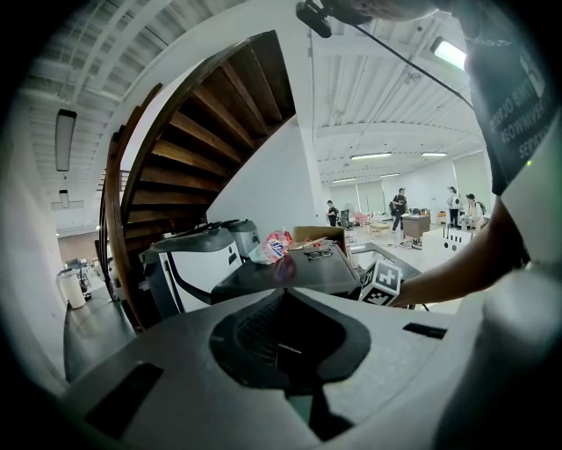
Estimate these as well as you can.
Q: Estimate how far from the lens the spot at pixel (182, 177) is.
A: 49.3in
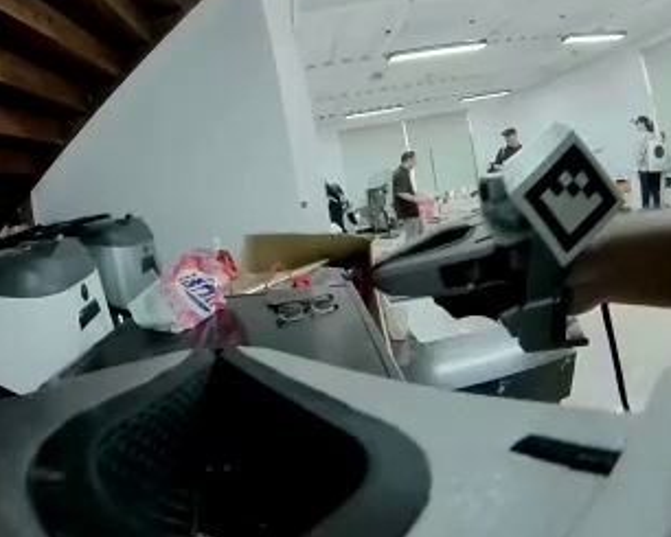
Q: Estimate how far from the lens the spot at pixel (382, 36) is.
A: 129.4in
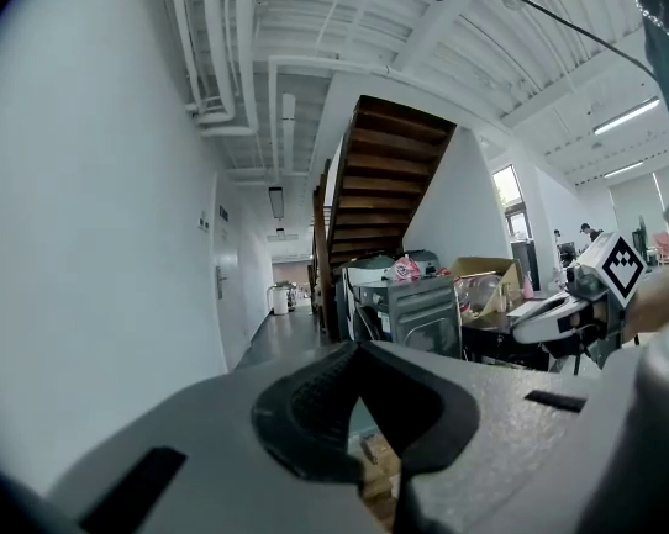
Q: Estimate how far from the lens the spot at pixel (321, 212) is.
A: 114.5in
